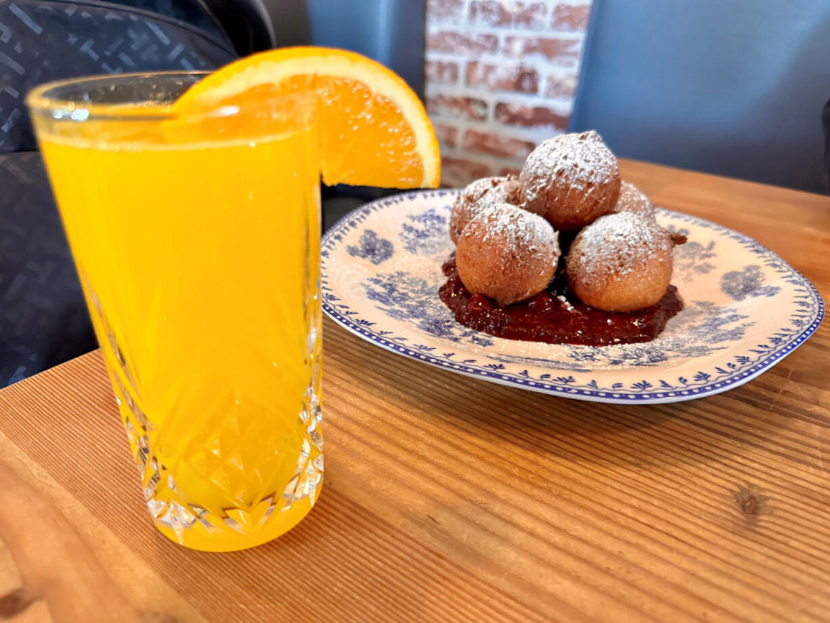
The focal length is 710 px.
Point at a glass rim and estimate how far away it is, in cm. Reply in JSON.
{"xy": [127, 110], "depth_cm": 18.7}
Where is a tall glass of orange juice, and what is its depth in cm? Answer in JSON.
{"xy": [198, 292], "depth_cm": 18.9}
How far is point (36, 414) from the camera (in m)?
0.254
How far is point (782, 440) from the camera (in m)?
0.252
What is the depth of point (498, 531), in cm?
21.2
